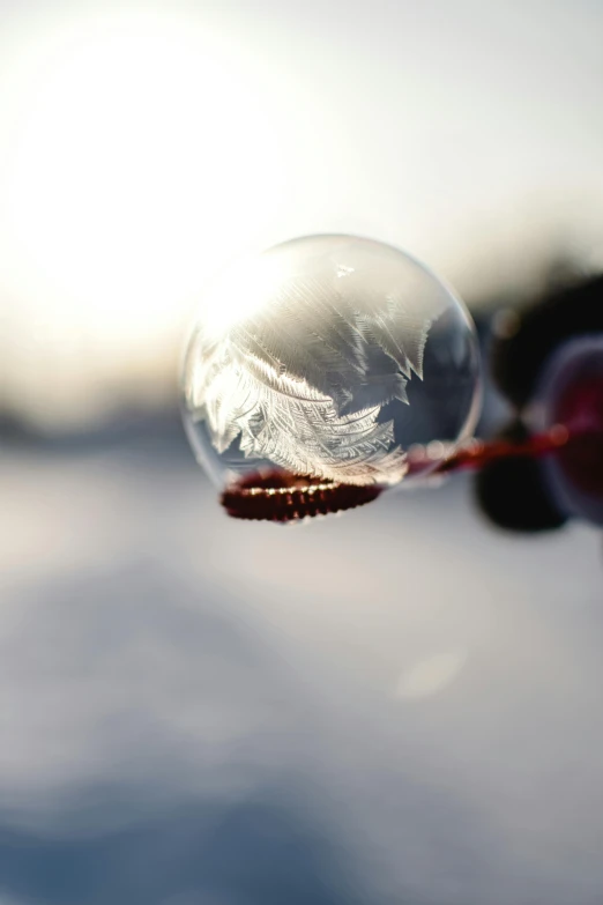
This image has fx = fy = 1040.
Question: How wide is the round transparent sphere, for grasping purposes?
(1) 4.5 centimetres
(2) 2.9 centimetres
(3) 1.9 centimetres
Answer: (1)

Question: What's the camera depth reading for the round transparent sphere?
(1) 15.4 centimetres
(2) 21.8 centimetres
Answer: (1)

